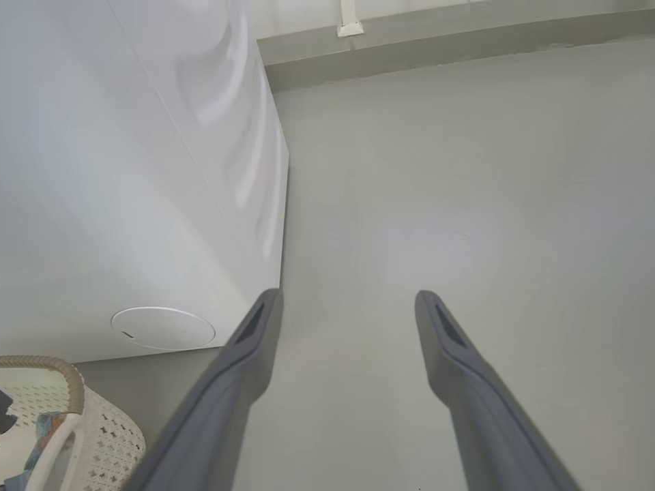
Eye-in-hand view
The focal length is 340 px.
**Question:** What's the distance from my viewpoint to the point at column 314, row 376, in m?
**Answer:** 0.409 m

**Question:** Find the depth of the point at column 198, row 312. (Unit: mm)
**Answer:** 365 mm

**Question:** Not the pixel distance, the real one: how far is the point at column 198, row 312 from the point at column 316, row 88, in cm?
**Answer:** 78.3 cm

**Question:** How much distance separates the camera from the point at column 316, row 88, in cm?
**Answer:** 95.6 cm

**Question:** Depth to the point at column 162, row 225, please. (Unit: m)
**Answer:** 0.268 m

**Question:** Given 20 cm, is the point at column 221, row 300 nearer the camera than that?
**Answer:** no

